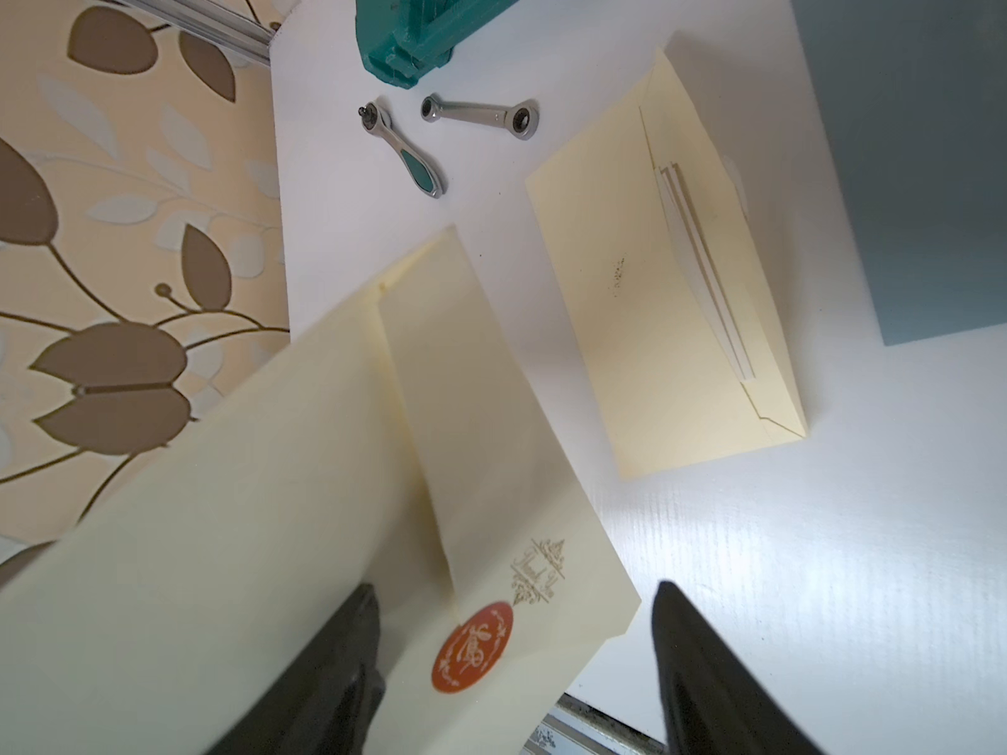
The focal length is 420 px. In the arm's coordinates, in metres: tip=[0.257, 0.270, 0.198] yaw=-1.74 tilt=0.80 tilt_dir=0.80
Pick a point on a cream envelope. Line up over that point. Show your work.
Cream envelope: pixel (189, 555)
Spot straight below the gripper: (731, 455)
Offset right in the picture ≈ -0.036 m
Offset up in the picture ≈ 0.019 m (measured in the arm's xy plane; from this camera angle, the point appears below the landing spot)
Picture right, in the arm's axes = (cos(yaw), sin(yaw)) = (cos(-1.74), sin(-1.74)) = (-0.168, -0.986)
Picture up, in the arm's axes = (-sin(yaw), cos(yaw)) = (0.986, -0.168)
Move = offset right × picture right + offset up × picture up = -0.036 × (-0.168, -0.986) + 0.019 × (0.986, -0.168) = (0.025, 0.032) m
Target = tip + move = (0.257, 0.270) + (0.025, 0.032) = (0.282, 0.302) m
Distance to move = √(0.025² + 0.032²) = 0.041 m
Lined up before moving (within 0.02 m)? 0.041 ≥ 0.02, so no
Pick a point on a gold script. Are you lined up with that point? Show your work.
Gold script: pixel (539, 572)
Spot straight below the gripper: (731, 455)
Offset right in the picture ≈ -0.019 m
Offset up in the picture ≈ -0.011 m
Picture right, in the arm's axes = (cos(yaw), sin(yaw)) = (cos(-1.74), sin(-1.74)) = (-0.168, -0.986)
Picture up, in the arm's axes = (-sin(yaw), cos(yaw)) = (0.986, -0.168)
Move = offset right × picture right + offset up × picture up = -0.019 × (-0.168, -0.986) + (-0.011) × (0.986, -0.168) = (-0.008, 0.021) m
Target = tip + move = (0.257, 0.270) + (-0.008, 0.021) = (0.249, 0.291) m
Distance to move = √((-0.008)² + 0.021²) = 0.022 m
Lined up (within 0.02 m)? 0.022 ≥ 0.02, so no
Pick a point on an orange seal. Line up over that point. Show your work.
Orange seal: pixel (473, 647)
Spot straight below the gripper: (731, 455)
Offset right in the picture ≈ -0.025 m
Offset up in the picture ≈ -0.025 m
Picture right, in the arm's axes = (cos(yaw), sin(yaw)) = (cos(-1.74), sin(-1.74)) = (-0.168, -0.986)
Picture up, in the arm's axes = (-sin(yaw), cos(yaw)) = (0.986, -0.168)
Move = offset right × picture right + offset up × picture up = -0.025 × (-0.168, -0.986) + (-0.025) × (0.986, -0.168) = (-0.020, 0.029) m
Target = tip + move = (0.257, 0.270) + (-0.020, 0.029) = (0.237, 0.299) m
Distance to move = √((-0.020)² + 0.029²) = 0.035 m
Lined up before moving (within 0.02 m)? 0.035 ≥ 0.02, so no
